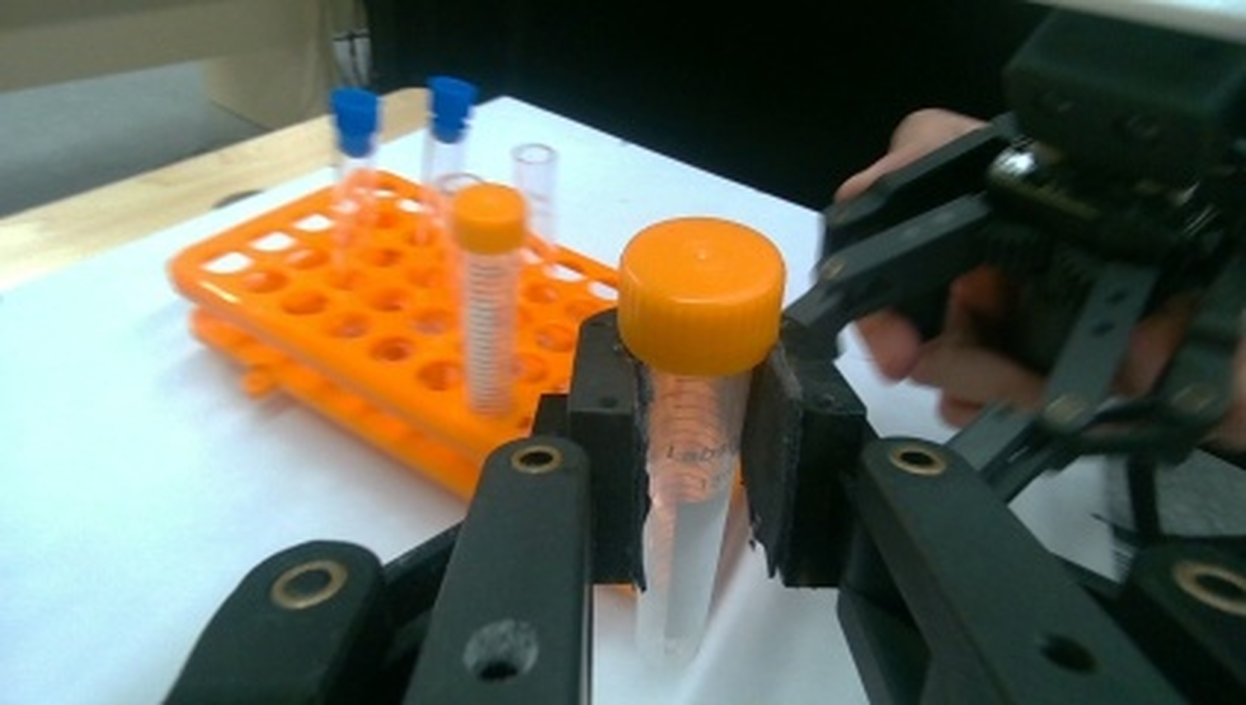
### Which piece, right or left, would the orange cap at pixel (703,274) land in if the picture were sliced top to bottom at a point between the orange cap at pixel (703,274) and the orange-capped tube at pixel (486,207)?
Right.

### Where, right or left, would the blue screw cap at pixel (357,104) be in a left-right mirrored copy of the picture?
Right.

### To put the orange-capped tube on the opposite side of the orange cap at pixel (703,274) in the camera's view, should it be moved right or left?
Right.

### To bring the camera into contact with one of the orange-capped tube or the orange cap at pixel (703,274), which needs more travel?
The orange-capped tube.

